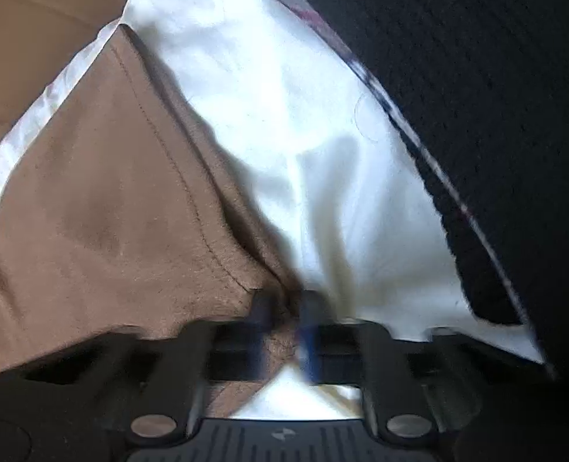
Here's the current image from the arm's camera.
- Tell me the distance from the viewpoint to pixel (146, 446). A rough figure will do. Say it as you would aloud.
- Five centimetres
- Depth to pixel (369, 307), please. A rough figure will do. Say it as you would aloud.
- Fourteen centimetres
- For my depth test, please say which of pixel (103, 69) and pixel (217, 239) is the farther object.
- Pixel (103, 69)
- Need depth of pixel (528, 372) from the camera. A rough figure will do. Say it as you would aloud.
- Seven centimetres
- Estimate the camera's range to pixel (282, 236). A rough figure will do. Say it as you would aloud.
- Sixteen centimetres
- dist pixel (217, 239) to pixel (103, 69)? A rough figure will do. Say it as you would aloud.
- Twelve centimetres
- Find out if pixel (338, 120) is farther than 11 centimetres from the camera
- Yes
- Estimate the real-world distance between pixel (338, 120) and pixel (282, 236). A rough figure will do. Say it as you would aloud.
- Five centimetres
